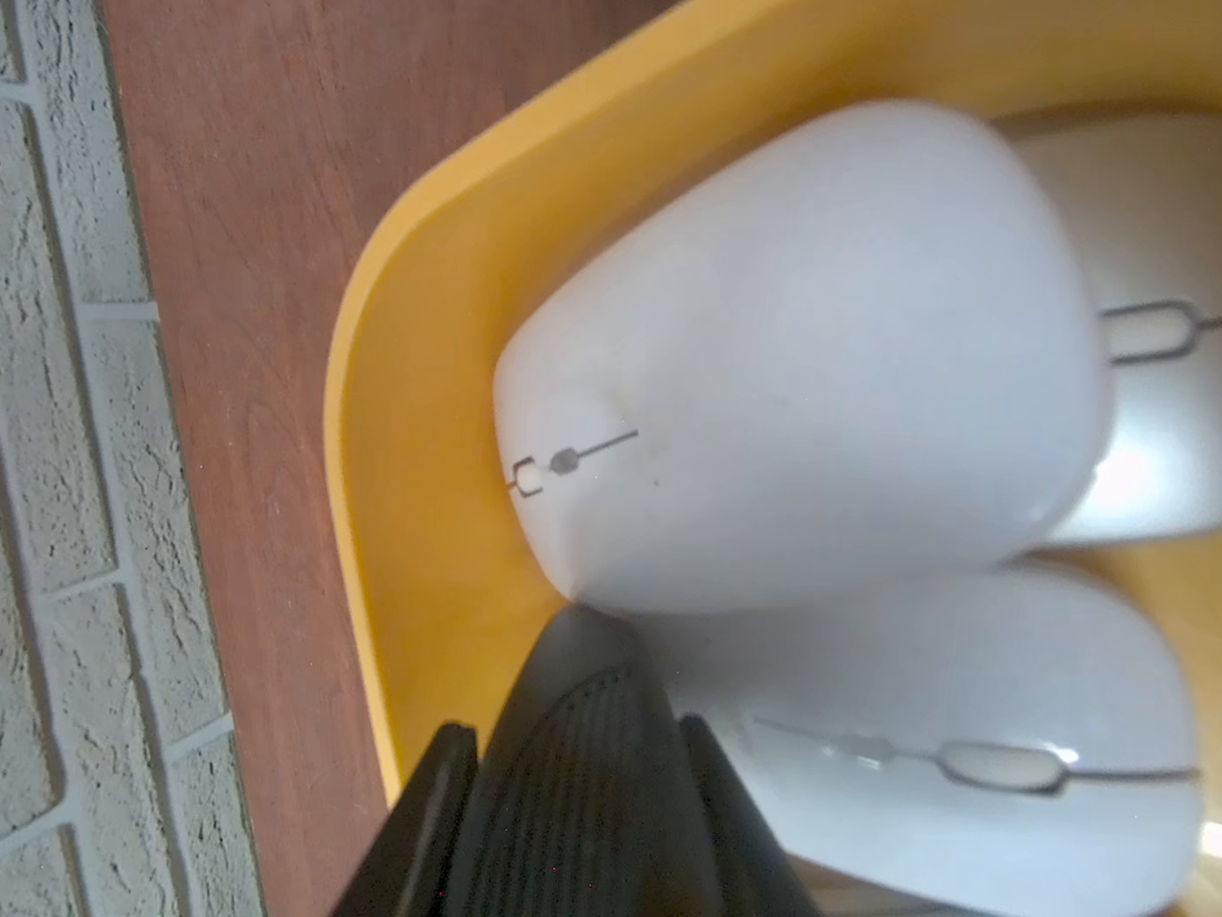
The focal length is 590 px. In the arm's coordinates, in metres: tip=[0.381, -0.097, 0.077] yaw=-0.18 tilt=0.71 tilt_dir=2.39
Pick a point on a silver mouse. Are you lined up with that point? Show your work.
Silver mouse: pixel (1192, 200)
Where the gripper would land, going straight down: (672, 648)
Offset right in the image ≈ 0.071 m
Offset up in the image ≈ 0.076 m
Image right, in the arm's axes = (cos(yaw), sin(yaw)) = (cos(-0.18), sin(-0.18)) = (0.984, -0.179)
Image up, in the arm's axes = (-sin(yaw), cos(yaw)) = (0.179, 0.984)
Move = offset right * image right + offset up * image up = 0.071 * (0.984, -0.179) + 0.076 * (0.179, 0.984) = (0.083, 0.062) m
Target = tip + move = (0.381, -0.097) + (0.083, 0.062) = (0.464, -0.035) m
Length of the move = sqrt(0.083^2 + 0.062^2) = 0.104 m
Lined up (within 0.02 m)? 0.104 >= 0.02, so no
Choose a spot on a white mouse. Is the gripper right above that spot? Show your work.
White mouse: pixel (803, 402)
Where the gripper would land, going straight down: (672, 648)
Offset right in the image ≈ 0.031 m
Offset up in the image ≈ 0.051 m
Image right, in the arm's axes = (cos(yaw), sin(yaw)) = (cos(-0.18), sin(-0.18)) = (0.984, -0.179)
Image up, in the arm's axes = (-sin(yaw), cos(yaw)) = (0.179, 0.984)
Move = offset right * image right + offset up * image up = 0.031 * (0.984, -0.179) + 0.051 * (0.179, 0.984) = (0.040, 0.045) m
Target = tip + move = (0.381, -0.097) + (0.040, 0.045) = (0.421, -0.052) m
Length of the move = sqrt(0.040^2 + 0.045^2) = 0.060 m
Lined up (within 0.02 m)? 0.060 >= 0.02, so no
